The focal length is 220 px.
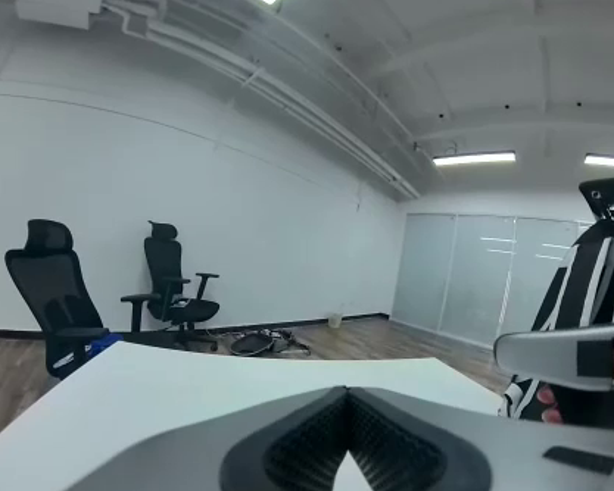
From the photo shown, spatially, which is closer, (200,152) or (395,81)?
(200,152)

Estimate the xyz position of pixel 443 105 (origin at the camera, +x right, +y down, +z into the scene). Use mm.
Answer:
(1982, -2264, 2824)

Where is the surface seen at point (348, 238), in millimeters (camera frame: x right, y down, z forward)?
(685, -120, 3708)

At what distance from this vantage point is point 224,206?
244.0 cm

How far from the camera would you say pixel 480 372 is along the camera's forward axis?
1896 millimetres

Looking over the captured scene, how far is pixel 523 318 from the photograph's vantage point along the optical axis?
7.971 ft

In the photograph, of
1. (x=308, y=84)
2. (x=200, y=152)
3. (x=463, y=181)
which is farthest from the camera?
(x=463, y=181)

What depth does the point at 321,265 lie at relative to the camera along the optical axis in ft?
11.079

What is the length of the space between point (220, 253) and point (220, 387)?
7.314 feet

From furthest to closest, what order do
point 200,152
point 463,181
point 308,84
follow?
point 463,181
point 308,84
point 200,152

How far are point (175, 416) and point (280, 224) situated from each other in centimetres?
270.0

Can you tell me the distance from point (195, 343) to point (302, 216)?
6.657 feet

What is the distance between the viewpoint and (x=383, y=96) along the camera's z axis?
122.27 inches

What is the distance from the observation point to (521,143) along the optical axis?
2.656 metres

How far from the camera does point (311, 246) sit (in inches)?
126.95

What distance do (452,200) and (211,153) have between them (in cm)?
411.5

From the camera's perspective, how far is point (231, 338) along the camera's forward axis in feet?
7.570

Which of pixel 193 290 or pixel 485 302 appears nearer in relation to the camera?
pixel 193 290

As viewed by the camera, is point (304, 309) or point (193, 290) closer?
point (193, 290)

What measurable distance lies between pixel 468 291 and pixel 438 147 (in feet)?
9.226

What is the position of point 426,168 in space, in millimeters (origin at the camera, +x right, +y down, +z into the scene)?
(2406, -1692, 4189)

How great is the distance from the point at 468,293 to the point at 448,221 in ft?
4.786

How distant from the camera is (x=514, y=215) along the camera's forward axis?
2866mm
